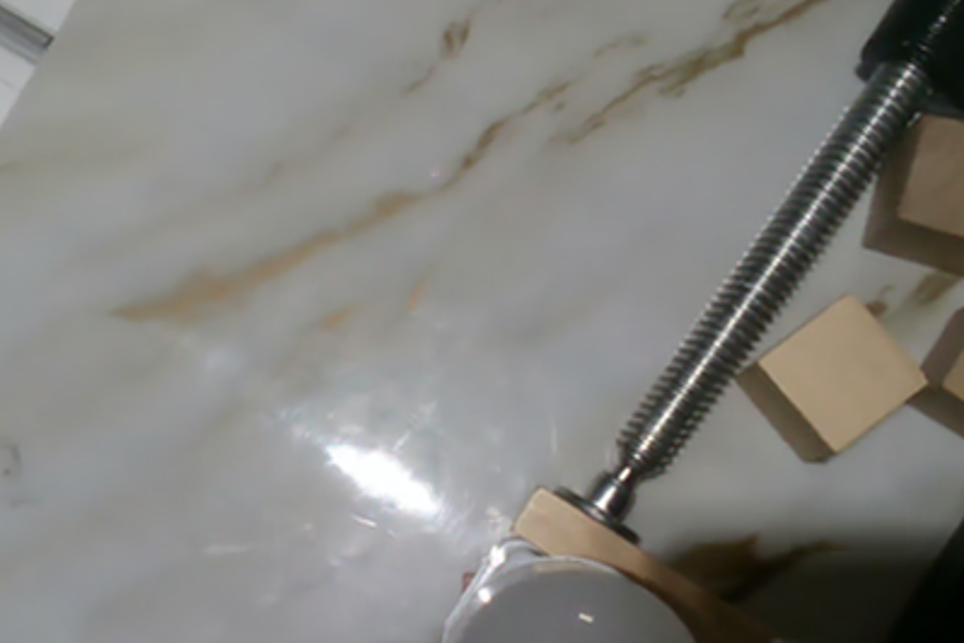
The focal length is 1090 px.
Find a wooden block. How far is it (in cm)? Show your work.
Location: (839, 375)
Opposite edges: (773, 427), (889, 336)
Span in the image = sqrt((889 - 773)**2 + (427 - 336)**2) = 147 px
Physical span ~ 3.7 cm
Depth = focal length * physical span / span in the image = 1090 * 3.7 / 147 = 27.4 cm
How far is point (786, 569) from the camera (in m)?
0.30
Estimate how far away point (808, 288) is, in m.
0.31
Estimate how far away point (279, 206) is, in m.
0.33
